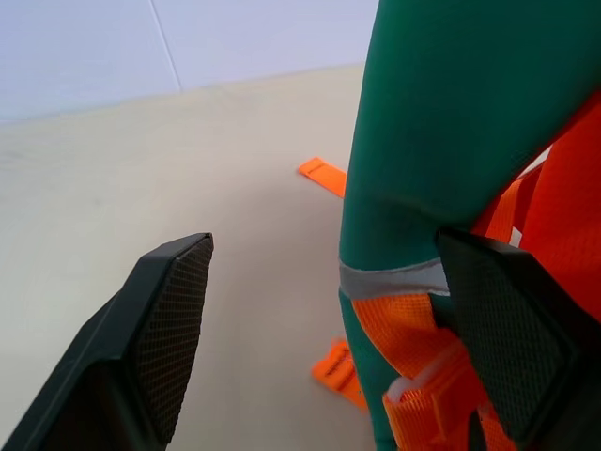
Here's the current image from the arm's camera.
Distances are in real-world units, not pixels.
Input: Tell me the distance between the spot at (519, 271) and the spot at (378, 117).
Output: Somewhere around 4.3 centimeters.
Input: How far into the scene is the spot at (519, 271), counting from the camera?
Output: The depth is 7.0 centimeters.
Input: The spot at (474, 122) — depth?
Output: 7.6 centimeters, roughly.
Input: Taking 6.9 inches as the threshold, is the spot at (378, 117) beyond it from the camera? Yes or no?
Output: No.
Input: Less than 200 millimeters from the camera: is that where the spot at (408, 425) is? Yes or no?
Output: Yes.
